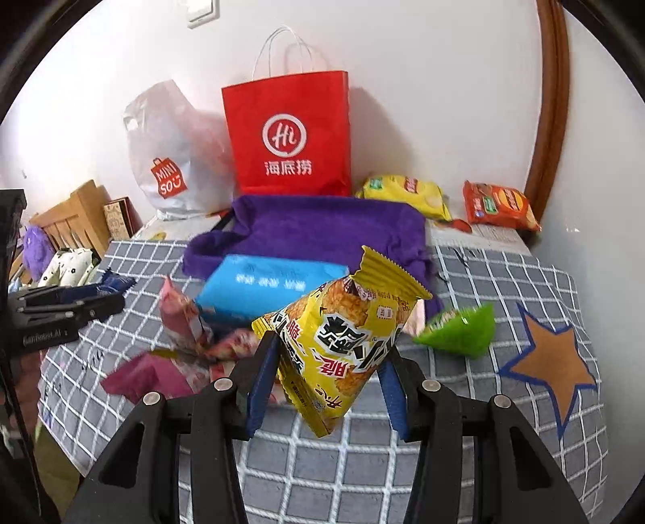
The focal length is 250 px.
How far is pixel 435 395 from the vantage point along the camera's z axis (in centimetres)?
6.8

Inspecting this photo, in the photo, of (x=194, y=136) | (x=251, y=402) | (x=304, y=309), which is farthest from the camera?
(x=194, y=136)

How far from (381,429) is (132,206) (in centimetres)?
99.2

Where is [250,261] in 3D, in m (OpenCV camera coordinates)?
(-0.088, -0.015, 0.278)

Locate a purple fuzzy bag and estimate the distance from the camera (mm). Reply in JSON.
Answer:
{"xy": [322, 229], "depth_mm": 421}

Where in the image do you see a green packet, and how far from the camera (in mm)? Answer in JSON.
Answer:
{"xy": [460, 330], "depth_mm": 208}

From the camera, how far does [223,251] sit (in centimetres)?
38.6

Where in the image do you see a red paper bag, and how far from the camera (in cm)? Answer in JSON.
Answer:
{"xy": [290, 137], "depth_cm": 39.7}

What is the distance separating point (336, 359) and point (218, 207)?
0.517m

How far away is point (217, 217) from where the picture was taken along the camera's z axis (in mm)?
492

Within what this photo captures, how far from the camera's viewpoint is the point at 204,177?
0.443 m

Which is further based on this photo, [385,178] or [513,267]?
[385,178]

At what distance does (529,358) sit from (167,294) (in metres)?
0.434

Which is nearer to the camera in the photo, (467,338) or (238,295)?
(467,338)

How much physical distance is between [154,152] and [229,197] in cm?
20.9

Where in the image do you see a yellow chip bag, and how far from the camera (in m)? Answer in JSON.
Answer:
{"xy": [406, 193], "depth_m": 0.450}

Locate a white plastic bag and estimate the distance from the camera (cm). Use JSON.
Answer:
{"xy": [177, 156], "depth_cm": 39.3}

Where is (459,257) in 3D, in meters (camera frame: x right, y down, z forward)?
(0.207, -0.026, 0.349)

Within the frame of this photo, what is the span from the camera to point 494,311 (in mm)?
272

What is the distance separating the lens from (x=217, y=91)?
418 millimetres

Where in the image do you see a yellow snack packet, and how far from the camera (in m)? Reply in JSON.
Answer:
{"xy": [343, 343], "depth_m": 0.083}

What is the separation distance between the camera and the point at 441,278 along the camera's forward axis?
0.320 meters

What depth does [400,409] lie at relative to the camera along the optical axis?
0.232ft
